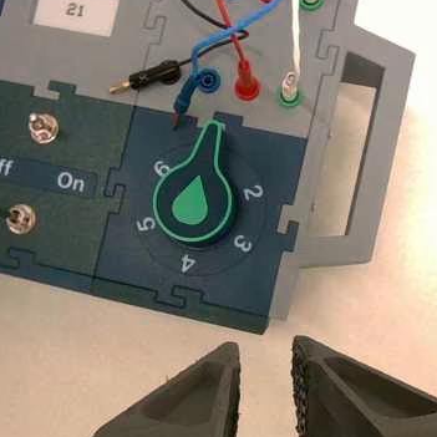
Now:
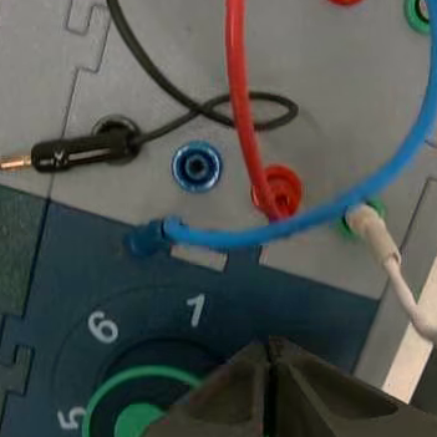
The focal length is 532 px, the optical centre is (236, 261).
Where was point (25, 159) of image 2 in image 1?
[125, 84]
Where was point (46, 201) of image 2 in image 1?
[134, 106]
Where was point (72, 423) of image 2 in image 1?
[145, 227]
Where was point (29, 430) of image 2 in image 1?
[120, 234]
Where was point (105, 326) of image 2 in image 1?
[163, 168]
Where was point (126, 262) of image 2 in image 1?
[173, 133]
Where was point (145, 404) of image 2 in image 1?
[185, 182]
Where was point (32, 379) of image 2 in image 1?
[123, 203]
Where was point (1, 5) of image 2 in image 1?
[115, 21]
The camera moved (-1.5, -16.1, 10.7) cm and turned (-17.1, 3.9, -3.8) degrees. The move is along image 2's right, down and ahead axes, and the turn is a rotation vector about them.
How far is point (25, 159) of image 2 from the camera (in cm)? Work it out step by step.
Match in image 1: (125, 84)
Lens distortion: small
With the camera's turn undone = (125, 84) rotated by (17.1, -3.9, 3.8) degrees = (84, -134)
Parallax in y = -134 − 159 = -293 px
Pixels from centre = -134 − 261 = -395 px
Depth = (focal length × move down − pixels from centre × move ahead) ÷ parallax = (532 × (-16.1) − (-395) × 10.7) ÷ (-293) = (-8565.2 − (-4226.5)) ÷ (-293) = -4338.7 ÷ (-293) = 14.8 cm
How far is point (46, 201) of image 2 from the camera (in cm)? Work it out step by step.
Match in image 1: (134, 106)
Lens distortion: small
With the camera's turn undone = (134, 106) rotated by (17.1, -3.9, 3.8) degrees = (95, -103)
Parallax in y = -103 − 201 = -304 px
Pixels from centre = -103 − 261 = -364 px
Depth = (focal length × move down − pixels from centre × move ahead) ÷ parallax = (532 × (-16.1) − (-364) × 10.7) ÷ (-304) = (-8565.2 − (-3894.8)) ÷ (-304) = -4670.4 ÷ (-304) = 15.4 cm
